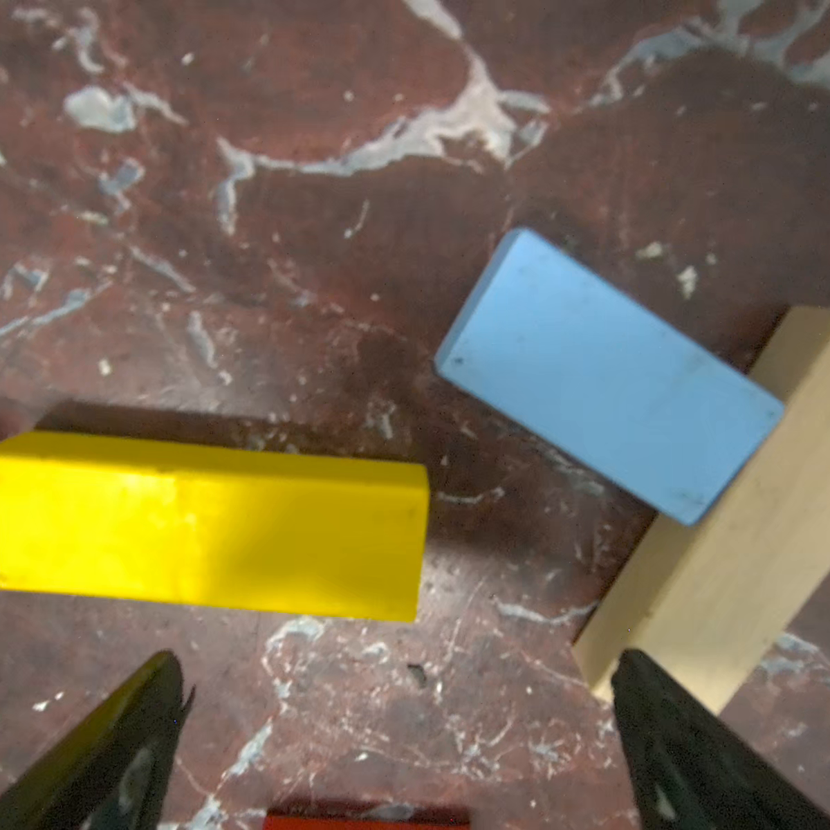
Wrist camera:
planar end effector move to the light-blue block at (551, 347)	Right 2.8 centimetres, up 5.9 centimetres.
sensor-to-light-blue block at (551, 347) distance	8.6 centimetres.
